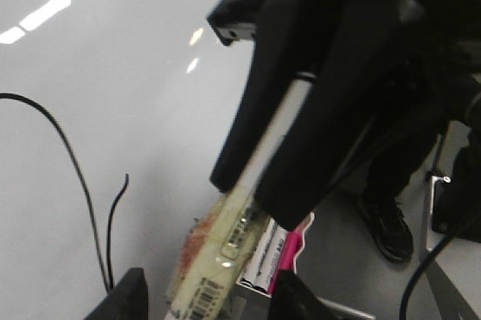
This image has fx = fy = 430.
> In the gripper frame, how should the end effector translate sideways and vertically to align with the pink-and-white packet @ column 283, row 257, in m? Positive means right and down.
0.091, 0.191
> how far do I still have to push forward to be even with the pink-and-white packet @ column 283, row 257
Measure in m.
0.339
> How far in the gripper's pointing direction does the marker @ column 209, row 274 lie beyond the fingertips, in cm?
3.3
